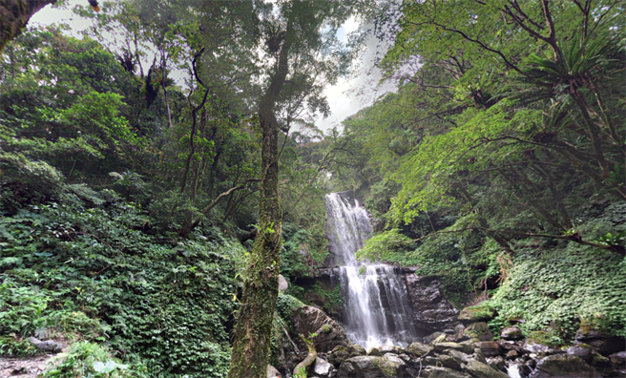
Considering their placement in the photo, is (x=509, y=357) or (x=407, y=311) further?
(x=407, y=311)

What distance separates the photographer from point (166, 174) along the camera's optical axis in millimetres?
6590

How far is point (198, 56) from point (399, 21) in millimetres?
4398

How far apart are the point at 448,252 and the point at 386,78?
8.45 metres

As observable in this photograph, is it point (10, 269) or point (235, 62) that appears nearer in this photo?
point (10, 269)

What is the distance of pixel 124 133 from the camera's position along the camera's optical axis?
19.2ft

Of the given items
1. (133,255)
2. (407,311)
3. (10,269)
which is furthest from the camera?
(407,311)

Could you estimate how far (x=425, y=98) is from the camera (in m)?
8.65

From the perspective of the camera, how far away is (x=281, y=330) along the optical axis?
5.25 metres

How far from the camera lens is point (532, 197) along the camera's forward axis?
6.26m

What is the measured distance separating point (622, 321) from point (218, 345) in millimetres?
7939

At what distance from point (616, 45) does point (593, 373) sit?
6.54 metres

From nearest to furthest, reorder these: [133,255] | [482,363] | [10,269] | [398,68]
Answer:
[10,269]
[133,255]
[482,363]
[398,68]

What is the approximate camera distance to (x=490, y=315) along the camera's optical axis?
6406mm

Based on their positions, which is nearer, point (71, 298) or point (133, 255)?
point (71, 298)

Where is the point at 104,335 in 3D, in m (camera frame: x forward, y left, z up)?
(2.68, 2.69, -1.89)

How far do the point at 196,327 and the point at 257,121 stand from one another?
4241 millimetres

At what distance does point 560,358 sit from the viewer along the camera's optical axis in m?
4.29

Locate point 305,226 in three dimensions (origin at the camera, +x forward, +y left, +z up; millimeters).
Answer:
(12609, 434, -2285)

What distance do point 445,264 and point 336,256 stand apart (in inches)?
248

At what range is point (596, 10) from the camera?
4832 millimetres

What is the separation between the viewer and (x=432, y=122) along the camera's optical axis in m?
9.23

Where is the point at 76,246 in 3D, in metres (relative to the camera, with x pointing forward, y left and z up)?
(3.41, 3.88, -0.95)
